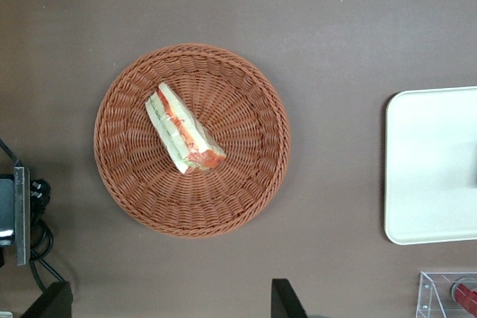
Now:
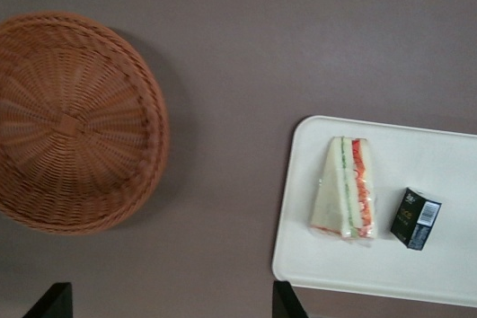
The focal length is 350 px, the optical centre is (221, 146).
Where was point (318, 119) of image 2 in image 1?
[405, 95]
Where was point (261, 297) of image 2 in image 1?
[378, 261]
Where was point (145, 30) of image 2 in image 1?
[245, 47]
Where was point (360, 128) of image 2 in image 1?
[441, 95]
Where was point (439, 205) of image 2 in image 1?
out of view
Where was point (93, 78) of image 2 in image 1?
[209, 96]
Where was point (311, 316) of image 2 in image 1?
[424, 269]
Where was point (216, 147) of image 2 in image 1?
[320, 136]
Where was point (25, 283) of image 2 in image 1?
[166, 291]
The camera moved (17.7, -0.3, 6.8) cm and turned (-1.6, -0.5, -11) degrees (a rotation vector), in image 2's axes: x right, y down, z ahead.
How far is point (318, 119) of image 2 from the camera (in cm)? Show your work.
In image 1: (405, 95)
Lens distortion: small
With the camera's turn undone = (405, 95) rotated by (1.6, 0.5, 11) degrees = (417, 121)
Shift in x = 417 - 318 = 99 px
Pixels from centre = 417 - 221 = 196 px
Depth = (focal length * move right - pixels from centre * move ahead) / shift = (350 * 17.7 - 196 * 6.8) / 99 = (6195 - 1332.8) / 99 = 4862.2 / 99 = 49.1 cm
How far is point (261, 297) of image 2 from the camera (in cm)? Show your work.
In image 1: (378, 261)
Lens distortion: small
With the camera's turn undone = (378, 261) rotated by (1.6, 0.5, 11) degrees = (356, 279)
Shift in x = 356 - 261 = 95 px
Pixels from centre = 356 - 221 = 135 px
Depth = (focal length * move right - pixels from centre * move ahead) / shift = (350 * 17.7 - 135 * 6.8) / 95 = (6195 - 918) / 95 = 5277 / 95 = 55.5 cm
